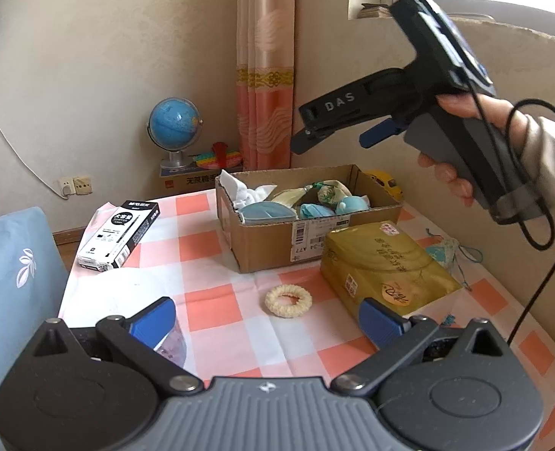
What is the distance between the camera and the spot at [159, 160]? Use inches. 47.1 inches
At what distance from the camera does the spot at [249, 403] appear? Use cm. 5.3 centimetres
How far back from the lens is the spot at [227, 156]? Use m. 1.160 metres
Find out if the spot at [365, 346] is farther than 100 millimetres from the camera yes
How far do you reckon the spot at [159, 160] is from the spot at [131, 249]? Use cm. 96.8 centimetres
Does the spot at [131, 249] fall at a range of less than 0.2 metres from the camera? no
